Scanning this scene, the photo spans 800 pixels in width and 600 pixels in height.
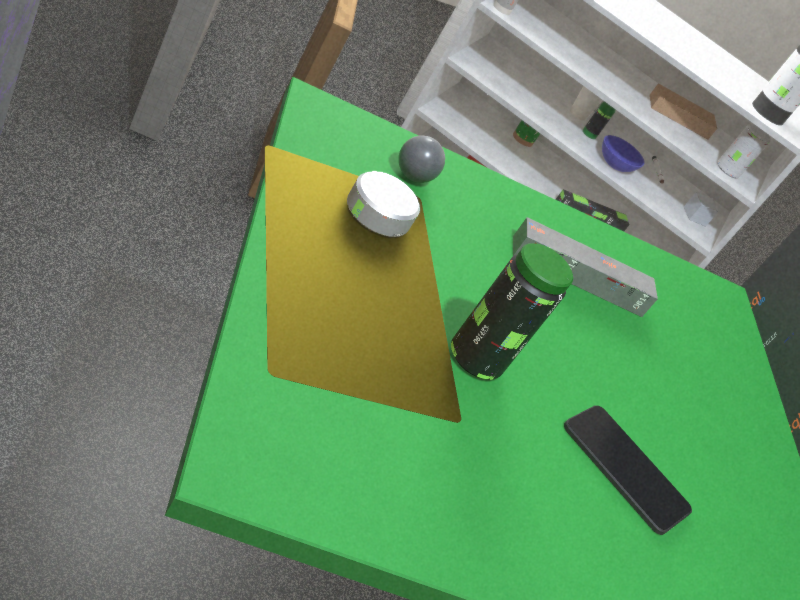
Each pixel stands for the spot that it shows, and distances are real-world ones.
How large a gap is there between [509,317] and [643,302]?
0.364 meters

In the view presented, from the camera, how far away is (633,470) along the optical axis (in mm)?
1137

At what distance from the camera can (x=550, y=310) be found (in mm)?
1075

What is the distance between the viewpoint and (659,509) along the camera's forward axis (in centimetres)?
111.1

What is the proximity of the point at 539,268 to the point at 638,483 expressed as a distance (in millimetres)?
268

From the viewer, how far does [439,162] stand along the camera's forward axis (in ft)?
4.361

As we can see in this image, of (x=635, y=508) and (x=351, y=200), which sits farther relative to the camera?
(x=351, y=200)

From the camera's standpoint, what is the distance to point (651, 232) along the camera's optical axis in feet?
9.463

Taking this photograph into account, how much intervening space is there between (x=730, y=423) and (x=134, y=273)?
1.462 metres

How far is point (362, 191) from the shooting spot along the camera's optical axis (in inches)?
48.20

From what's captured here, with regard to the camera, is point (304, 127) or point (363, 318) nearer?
point (363, 318)

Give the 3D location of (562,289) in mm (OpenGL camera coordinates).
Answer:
(165, 11, -1057)

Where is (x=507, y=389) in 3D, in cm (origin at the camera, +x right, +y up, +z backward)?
(11.8, -9.9, -114.7)

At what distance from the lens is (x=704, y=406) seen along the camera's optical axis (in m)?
1.309

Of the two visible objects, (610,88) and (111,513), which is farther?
(610,88)

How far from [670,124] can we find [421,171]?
1.435 meters

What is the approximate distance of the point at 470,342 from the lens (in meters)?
1.114
